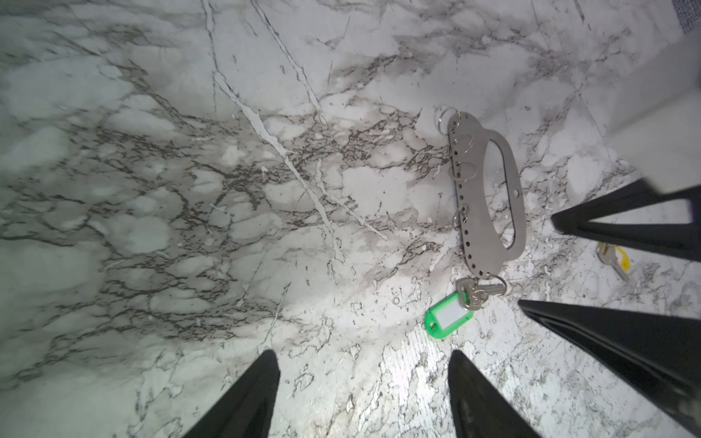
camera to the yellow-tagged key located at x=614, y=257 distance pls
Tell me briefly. Roughly 10.9 inches.
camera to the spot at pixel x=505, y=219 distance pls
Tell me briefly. Roughly 9.5 inches.
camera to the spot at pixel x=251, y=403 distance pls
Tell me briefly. Roughly 3.2 inches.
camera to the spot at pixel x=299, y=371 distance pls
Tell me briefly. Roughly 6.4 inches.
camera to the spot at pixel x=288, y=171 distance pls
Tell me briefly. Roughly 7.1 inches.
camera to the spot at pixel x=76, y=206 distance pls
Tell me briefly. Roughly 5.5 inches.
